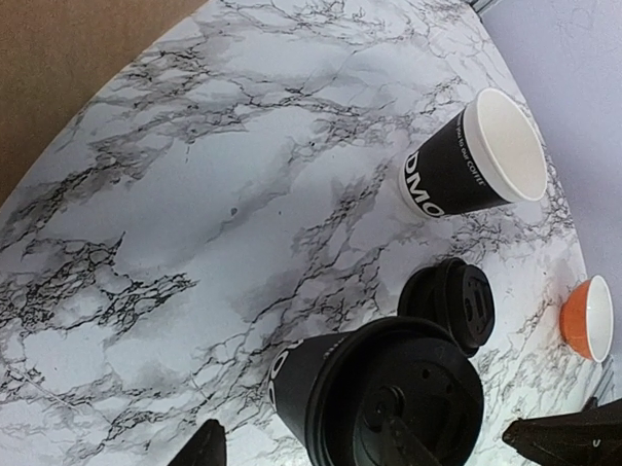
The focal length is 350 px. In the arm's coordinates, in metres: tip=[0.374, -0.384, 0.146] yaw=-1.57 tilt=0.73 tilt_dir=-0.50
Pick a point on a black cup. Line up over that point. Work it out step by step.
Black cup: at (335, 385)
Spot straight below the gripper: (222, 372)
Error right in the image ≈ 0.025 m
Error up in the image ≈ 0.008 m, after correcting for the viewing angle (in raw pixels, the point is below the landing spot)
Image right, in the arm's axes = (cos(yaw), sin(yaw)) = (cos(-1.57), sin(-1.57)) = (0.001, -1.000)
Image up, in the arm's axes = (-sin(yaw), cos(yaw)) = (1.000, 0.001)
Move = error right · image right + error up · image up = 0.025 · (0.001, -1.000) + 0.008 · (1.000, 0.001) = (0.008, -0.025) m
Target = tip + move = (0.374, -0.384) + (0.008, -0.025) = (0.382, -0.409) m
Length of the move = √(0.008² + (-0.025)²) = 0.026 m
Lined up to begin with (within 0.02 m)? 0.026 ≥ 0.02, so no
